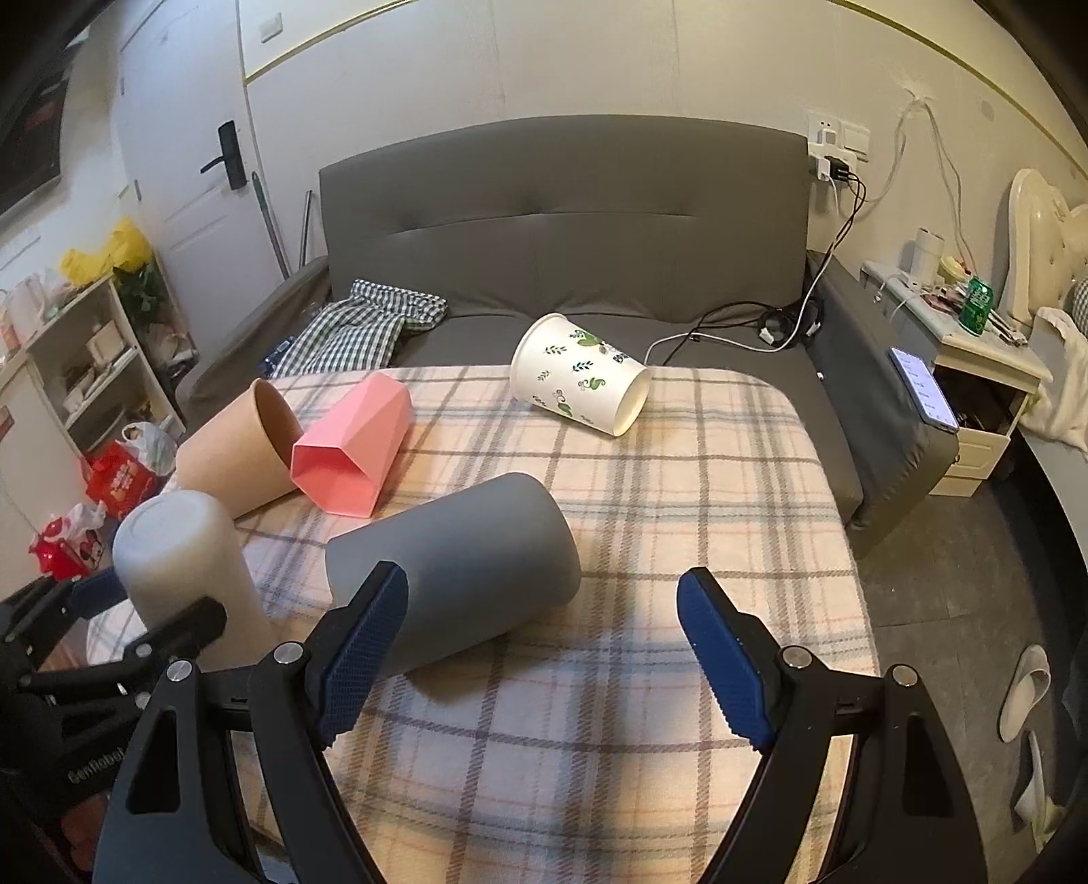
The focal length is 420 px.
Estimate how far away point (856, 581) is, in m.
0.187
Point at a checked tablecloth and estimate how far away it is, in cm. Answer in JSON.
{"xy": [681, 504], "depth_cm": 24.5}
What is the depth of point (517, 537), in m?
0.165
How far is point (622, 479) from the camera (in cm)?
26.4
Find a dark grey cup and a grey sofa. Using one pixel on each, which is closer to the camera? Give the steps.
Dark grey cup: pixel (463, 572), depth ≈ 15.7 cm
Grey sofa: pixel (565, 225), depth ≈ 76.3 cm
Comparison: 15.7 < 76.3
Answer: dark grey cup
